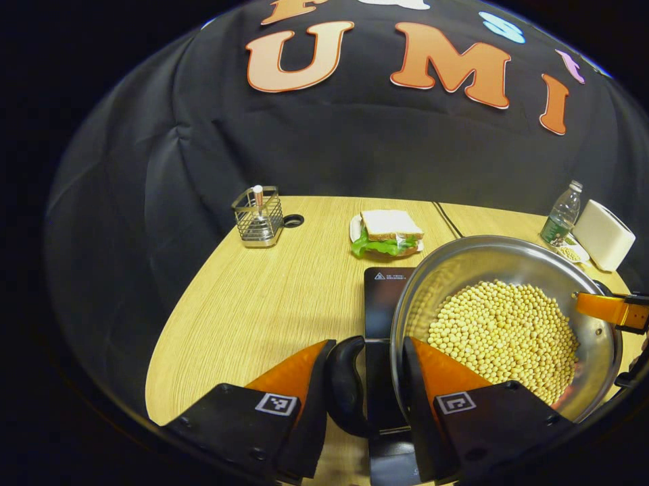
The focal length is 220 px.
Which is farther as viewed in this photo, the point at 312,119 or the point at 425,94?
the point at 312,119

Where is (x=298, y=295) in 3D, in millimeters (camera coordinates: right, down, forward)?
(-40, 86, 307)

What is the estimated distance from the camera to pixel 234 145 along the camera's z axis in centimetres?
61.1

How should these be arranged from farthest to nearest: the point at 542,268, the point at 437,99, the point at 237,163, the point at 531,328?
the point at 237,163 > the point at 437,99 > the point at 542,268 > the point at 531,328

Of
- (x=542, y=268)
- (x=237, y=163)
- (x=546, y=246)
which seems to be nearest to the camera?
(x=542, y=268)

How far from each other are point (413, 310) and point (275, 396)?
117 millimetres

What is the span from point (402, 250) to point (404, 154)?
0.365 metres

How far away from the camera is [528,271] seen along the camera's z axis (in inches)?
6.36

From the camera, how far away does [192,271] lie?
0.654 m

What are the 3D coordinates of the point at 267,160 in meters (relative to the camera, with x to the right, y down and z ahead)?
(-0.193, -0.295, 0.635)

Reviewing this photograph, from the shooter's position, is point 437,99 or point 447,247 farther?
point 437,99

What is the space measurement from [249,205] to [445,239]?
1.305 feet

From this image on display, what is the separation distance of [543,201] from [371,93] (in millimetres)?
778

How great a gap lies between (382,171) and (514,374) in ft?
2.022

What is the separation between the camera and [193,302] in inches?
11.66

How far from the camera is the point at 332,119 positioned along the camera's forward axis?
0.508 meters

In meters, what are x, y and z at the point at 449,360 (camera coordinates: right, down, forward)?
(0.063, 0.072, 0.085)

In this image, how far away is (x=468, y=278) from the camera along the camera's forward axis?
18.5 centimetres

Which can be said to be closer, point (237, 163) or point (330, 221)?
point (330, 221)

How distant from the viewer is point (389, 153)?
1.781ft

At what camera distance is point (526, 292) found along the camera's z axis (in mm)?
157

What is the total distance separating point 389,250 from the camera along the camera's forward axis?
0.346 meters

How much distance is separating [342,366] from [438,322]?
0.111 m
